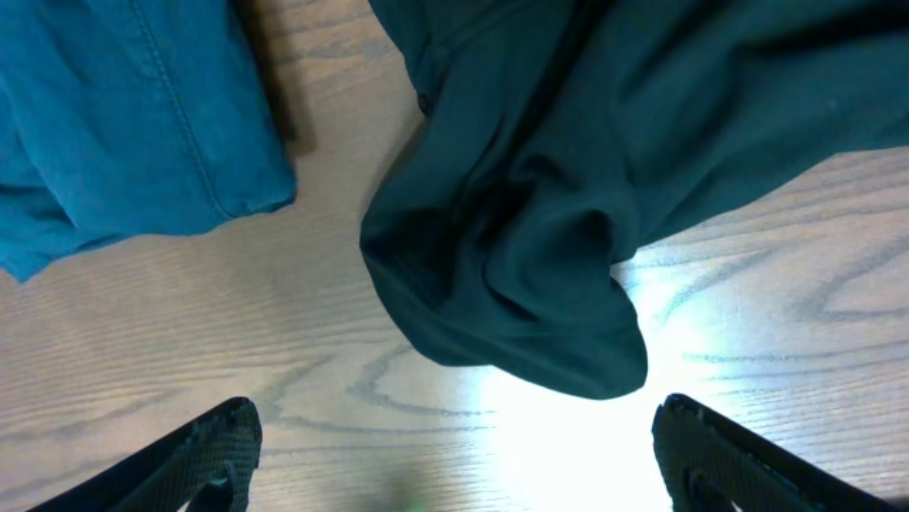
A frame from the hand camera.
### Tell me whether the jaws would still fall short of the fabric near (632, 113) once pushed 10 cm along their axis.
Yes

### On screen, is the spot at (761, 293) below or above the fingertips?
Above

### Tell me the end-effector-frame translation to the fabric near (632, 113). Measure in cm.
9.2 cm to the right, then 3.3 cm up, then 18.0 cm forward

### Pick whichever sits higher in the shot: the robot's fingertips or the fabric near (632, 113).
The fabric near (632, 113)

